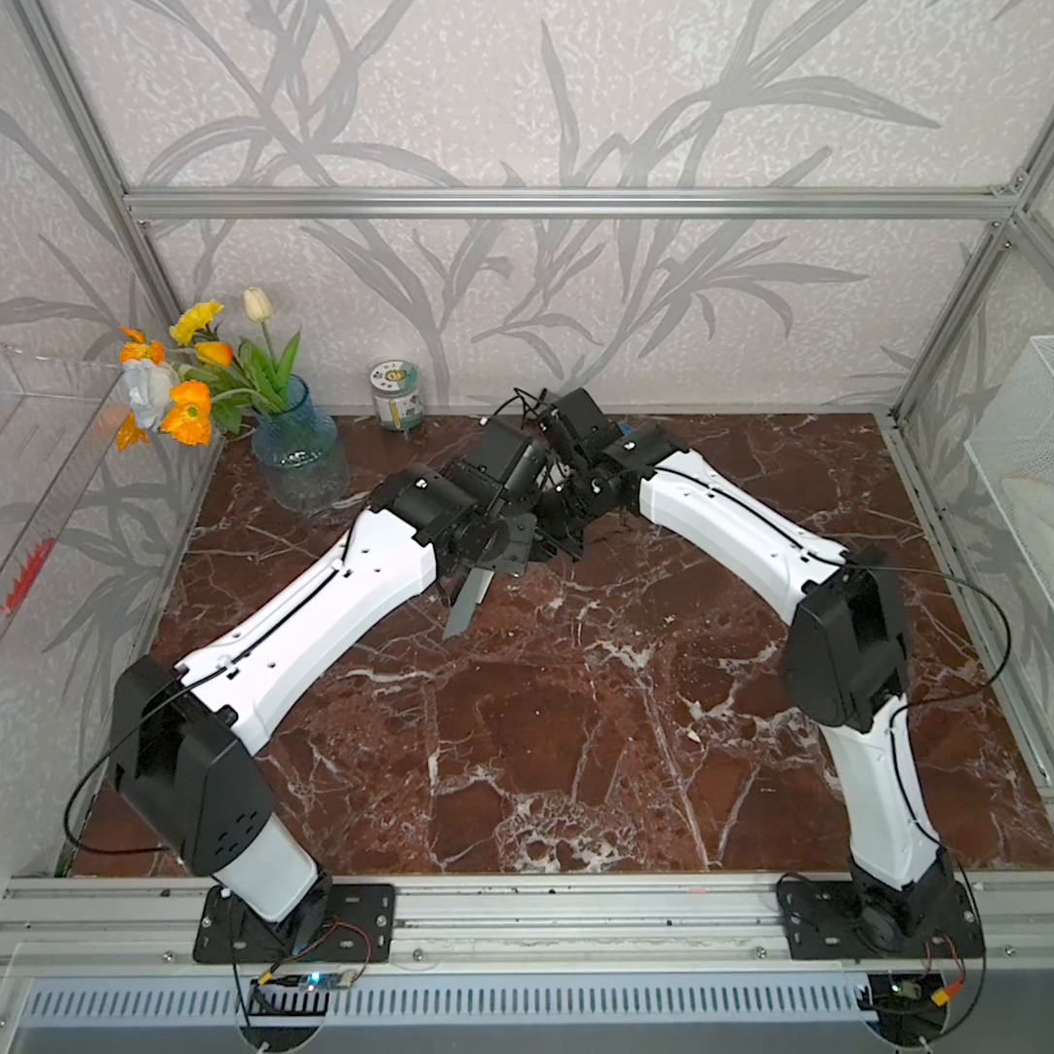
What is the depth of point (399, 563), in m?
0.52
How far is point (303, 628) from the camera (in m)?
0.48
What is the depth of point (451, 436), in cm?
120.9
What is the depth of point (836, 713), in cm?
55.3
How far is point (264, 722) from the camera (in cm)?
45.1
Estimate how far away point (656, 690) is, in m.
0.92
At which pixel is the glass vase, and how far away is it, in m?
(297, 448), 1.021 m
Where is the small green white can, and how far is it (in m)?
(400, 403), 1.169 m
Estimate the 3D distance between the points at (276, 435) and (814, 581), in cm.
74.1
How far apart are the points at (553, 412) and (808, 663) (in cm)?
33.6
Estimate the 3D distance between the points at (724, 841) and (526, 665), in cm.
30.9
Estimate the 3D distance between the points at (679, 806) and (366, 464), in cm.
68.4
